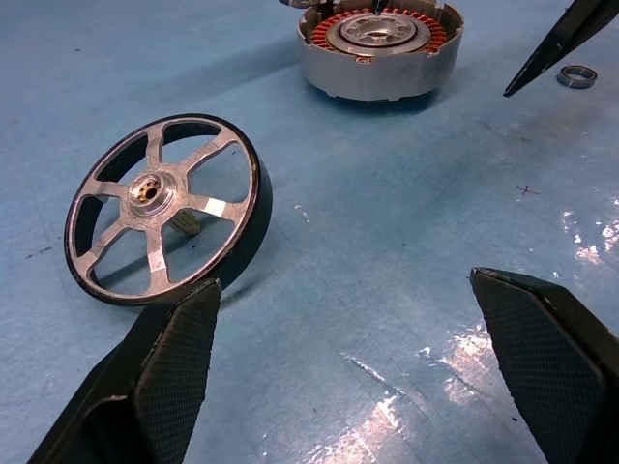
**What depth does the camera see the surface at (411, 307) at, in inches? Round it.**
6 inches

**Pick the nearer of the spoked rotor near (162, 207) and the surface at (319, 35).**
The spoked rotor near (162, 207)

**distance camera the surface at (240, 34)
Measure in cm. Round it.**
30 centimetres

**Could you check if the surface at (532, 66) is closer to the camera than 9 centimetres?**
No

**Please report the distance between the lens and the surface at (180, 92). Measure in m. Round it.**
0.25 metres

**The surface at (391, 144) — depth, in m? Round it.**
0.20 metres

